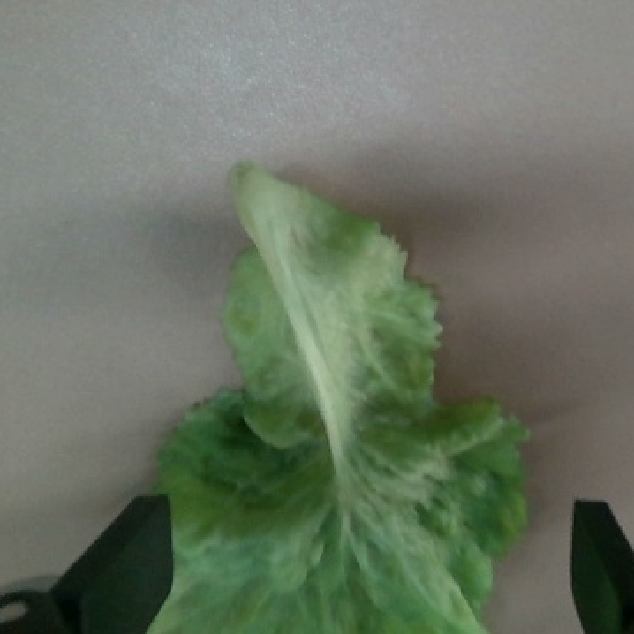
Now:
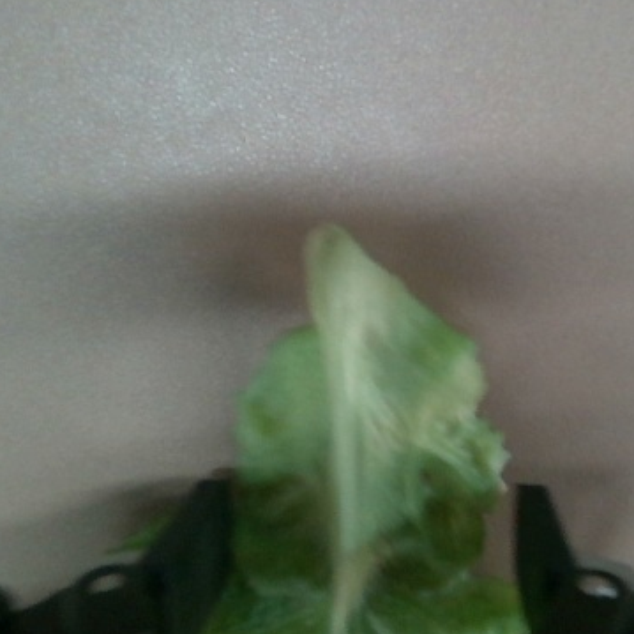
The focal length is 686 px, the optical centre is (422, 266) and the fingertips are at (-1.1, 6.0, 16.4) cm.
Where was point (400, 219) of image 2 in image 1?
[399, 159]
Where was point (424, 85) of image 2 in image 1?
[409, 51]
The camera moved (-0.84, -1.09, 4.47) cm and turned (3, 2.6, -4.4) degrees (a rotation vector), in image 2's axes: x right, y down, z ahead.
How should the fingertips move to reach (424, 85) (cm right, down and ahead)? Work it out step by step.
In image 1: (409, 51)
Lens distortion: small
Corrected for the turn = (409, 51) rotated by (-3, -2.6, 4.4) degrees = (393, 88)
Shift in x = 393 - 424 = -31 px
Pixels from centre = 393 - 422 = -29 px
Depth = (focal length × move right - pixels from centre × move ahead) / shift = (686 × (-0.84) - (-29) × 4.47) / (-31) = (-576.24 - (-129.63)) / (-31) = -446.61 / (-31) = 14.4 cm
Right of the camera = (x - centre x) × depth / focal length = (424 - 422) × 14.4 / 686 = 0.0 cm
Down from the camera = (y - centre y) × depth / focal length = (85 - 266) × 14.4 / 686 = -3.8 cm
Offset = (right, down, depth) - fingertips = (0.0, -3.8, 14.4) - (-1.1, 6.0, 16.4) = (1.1, -9.8, -2.0) cm
Between the fingers? no
